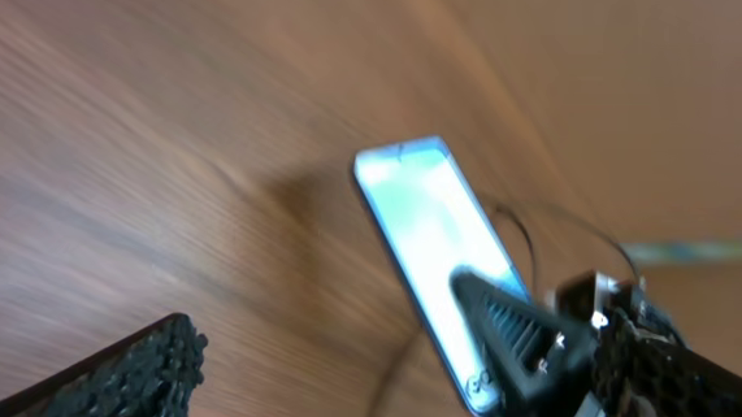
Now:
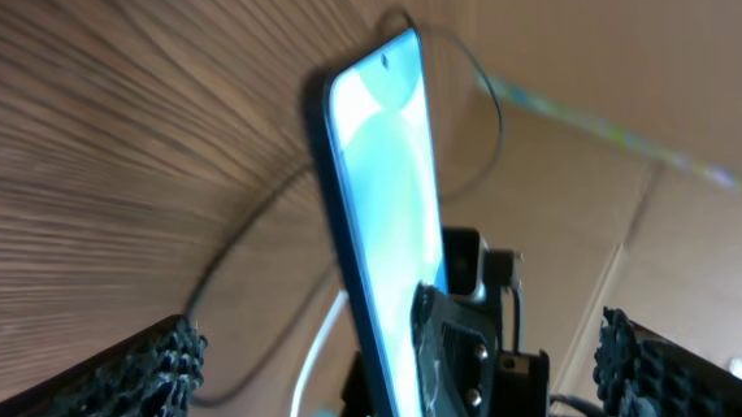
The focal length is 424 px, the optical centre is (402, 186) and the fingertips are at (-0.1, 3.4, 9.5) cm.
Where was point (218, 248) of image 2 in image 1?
[378, 386]
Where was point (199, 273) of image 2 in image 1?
[368, 407]
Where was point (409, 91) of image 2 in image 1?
[427, 170]
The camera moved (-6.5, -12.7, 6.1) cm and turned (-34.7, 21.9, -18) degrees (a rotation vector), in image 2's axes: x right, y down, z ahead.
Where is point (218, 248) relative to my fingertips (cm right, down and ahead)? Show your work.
In image 1: (378, 386)
Lens distortion: small
With the camera's turn undone = (378, 386) rotated by (34.7, -21.9, 18) degrees = (186, 78)
Disparity in y = 78 - 248 = -170 px
Pixels from centre = 78 - 186 = -108 px
Depth = (focal length * move down - pixels from centre * move ahead) / disparity = (424 * (-12.7) - (-108) * 6.1) / (-170) = (-5384.8 - (-658.8)) / (-170) = -4726 / (-170) = 27.8 cm
Right of the camera = (x - centre x) * depth / focal length = (218 - 402) * 27.8 / 424 = -12.1 cm
Down from the camera = (y - centre y) * depth / focal length = (248 - 186) * 27.8 / 424 = 4.1 cm
Offset = (right, down, depth) - fingertips = (-12.1, 4.1, 27.8) - (-0.1, 3.4, 9.5) = (-12.0, 0.7, 18.3) cm
Would closing now pinch that exact spot? no
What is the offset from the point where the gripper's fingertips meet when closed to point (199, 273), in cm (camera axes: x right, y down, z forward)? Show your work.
In image 1: (368, 407)
Lens distortion: small
With the camera's turn undone = (368, 407) rotated by (34.7, -21.9, 18) degrees = (172, 94)
Disparity in y = 94 - 273 = -179 px
Pixels from centre = 94 - 186 = -92 px
Depth = (focal length * move down - pixels from centre * move ahead) / disparity = (424 * (-12.7) - (-92) * 6.1) / (-179) = (-5384.8 - (-561.2)) / (-179) = -4823.6 / (-179) = 26.9 cm
Right of the camera = (x - centre x) * depth / focal length = (199 - 402) * 26.9 / 424 = -12.9 cm
Down from the camera = (y - centre y) * depth / focal length = (273 - 186) * 26.9 / 424 = 5.5 cm
Offset = (right, down, depth) - fingertips = (-12.9, 5.5, 26.9) - (-0.1, 3.4, 9.5) = (-12.8, 2.1, 17.4) cm
Would closing now pinch that exact spot? no
